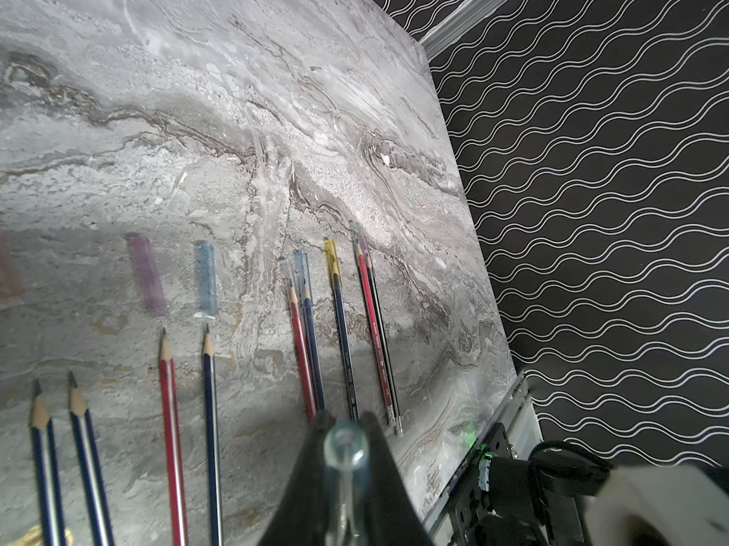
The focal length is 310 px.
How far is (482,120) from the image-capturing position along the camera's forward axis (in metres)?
0.673

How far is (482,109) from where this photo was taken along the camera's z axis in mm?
671

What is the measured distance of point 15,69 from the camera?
0.149 m

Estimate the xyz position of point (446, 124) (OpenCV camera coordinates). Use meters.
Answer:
(0.194, -0.335, 0.728)

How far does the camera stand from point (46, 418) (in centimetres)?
13.5

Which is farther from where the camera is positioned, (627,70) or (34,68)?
(627,70)

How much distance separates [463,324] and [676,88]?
0.475m

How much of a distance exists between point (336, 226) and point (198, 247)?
0.146 metres

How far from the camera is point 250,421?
0.210 meters

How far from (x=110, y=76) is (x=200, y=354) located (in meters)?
0.178

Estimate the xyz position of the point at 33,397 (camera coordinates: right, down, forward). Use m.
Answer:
(-0.153, 0.054, 0.135)

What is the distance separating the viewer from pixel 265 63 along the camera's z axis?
0.293 metres

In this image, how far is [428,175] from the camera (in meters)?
0.534

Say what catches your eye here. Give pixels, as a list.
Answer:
- clear cap (343, 446)

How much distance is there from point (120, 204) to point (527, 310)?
681mm

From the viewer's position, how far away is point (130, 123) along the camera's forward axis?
188 millimetres

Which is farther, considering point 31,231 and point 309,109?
point 309,109

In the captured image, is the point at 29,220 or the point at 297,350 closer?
the point at 29,220
